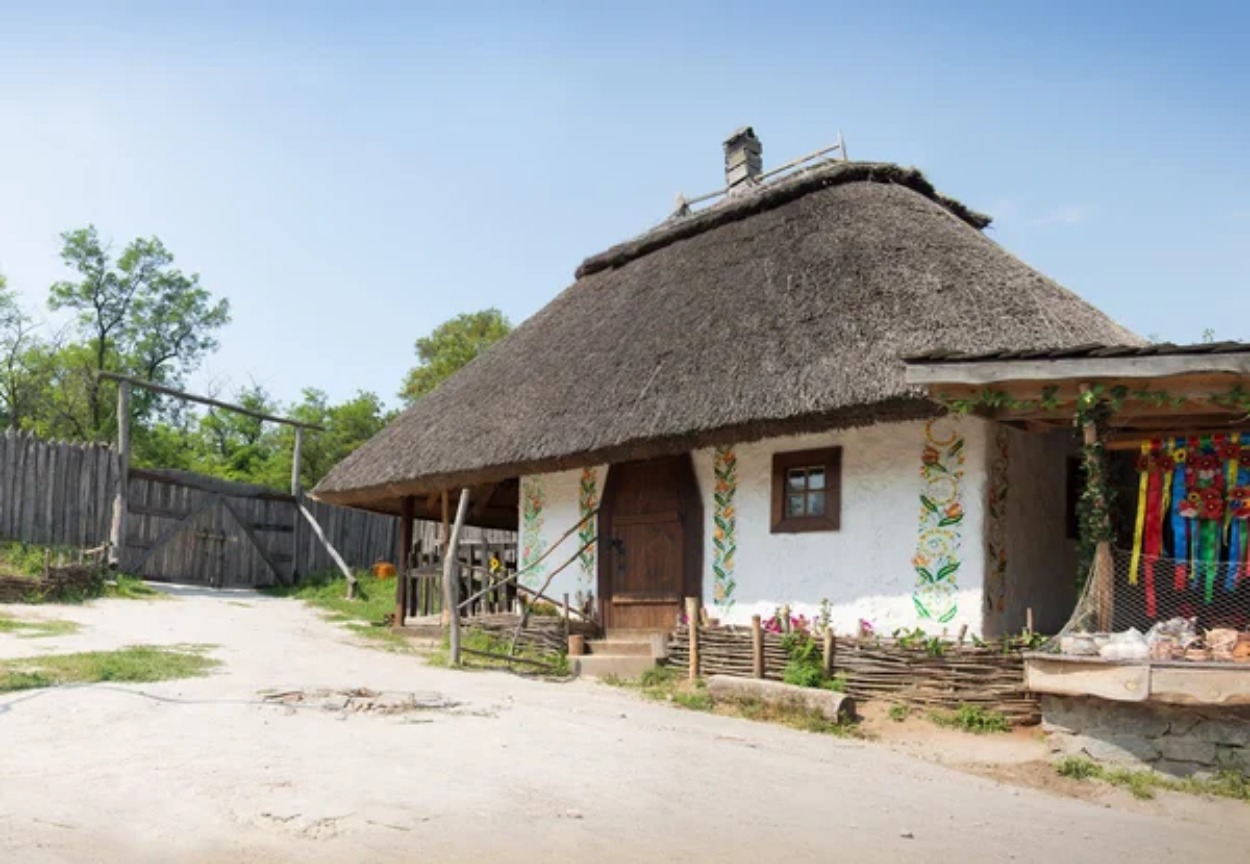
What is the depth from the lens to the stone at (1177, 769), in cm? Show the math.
Edges: (1151, 766), (1211, 771)
Physical span across the view ≈ 37.3 cm
Span in pixels = √((1211 − 1151)² + (771 − 766)²) = 60 px
Focal length ≈ 1060 px
Depth = focal length × physical span ÷ span in pixels = 1060 × 37.3 ÷ 60 = 659.0 cm
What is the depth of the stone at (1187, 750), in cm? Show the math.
Edges: (1160, 746), (1216, 751)
Physical span across the view ≈ 35.1 cm
Span in pixels = √((1216 − 1160)² + (751 − 746)²) = 56 px
Depth = focal length × physical span ÷ span in pixels = 1060 × 35.1 ÷ 56 = 664.4 cm
